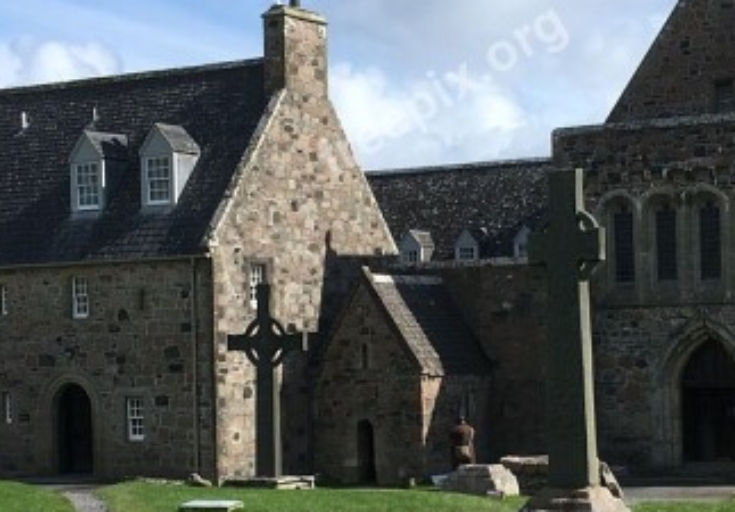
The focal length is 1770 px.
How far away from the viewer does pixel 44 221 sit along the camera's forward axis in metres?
47.1

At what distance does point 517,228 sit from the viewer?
187 feet

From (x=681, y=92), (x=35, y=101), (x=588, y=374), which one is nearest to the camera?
(x=588, y=374)

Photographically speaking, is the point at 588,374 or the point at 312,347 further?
the point at 312,347

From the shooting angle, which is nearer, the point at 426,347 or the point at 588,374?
the point at 588,374

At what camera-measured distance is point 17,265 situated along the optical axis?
1829 inches

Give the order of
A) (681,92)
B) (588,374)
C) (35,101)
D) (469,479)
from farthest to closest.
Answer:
(35,101) > (681,92) > (469,479) > (588,374)

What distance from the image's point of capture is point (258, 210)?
44.4 m

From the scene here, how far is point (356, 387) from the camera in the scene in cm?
4275

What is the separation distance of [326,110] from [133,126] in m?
5.25

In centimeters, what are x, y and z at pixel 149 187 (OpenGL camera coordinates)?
(-553, 175, -4555)

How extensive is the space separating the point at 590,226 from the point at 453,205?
34.6m

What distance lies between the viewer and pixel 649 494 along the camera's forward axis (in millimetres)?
34432

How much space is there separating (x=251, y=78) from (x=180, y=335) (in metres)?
7.45

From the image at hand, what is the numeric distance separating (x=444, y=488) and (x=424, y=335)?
7.37 metres

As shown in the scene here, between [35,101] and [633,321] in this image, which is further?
[35,101]

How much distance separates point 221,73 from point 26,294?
7651 mm

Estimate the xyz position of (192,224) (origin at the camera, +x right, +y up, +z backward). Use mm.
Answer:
(-4277, 791, -43902)

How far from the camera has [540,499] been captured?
2557 cm

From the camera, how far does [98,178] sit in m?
46.5

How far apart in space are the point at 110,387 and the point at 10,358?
375cm

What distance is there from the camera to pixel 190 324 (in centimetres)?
4322

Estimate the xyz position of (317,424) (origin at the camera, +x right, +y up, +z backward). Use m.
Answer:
(-1.20, -4.09, -43.64)
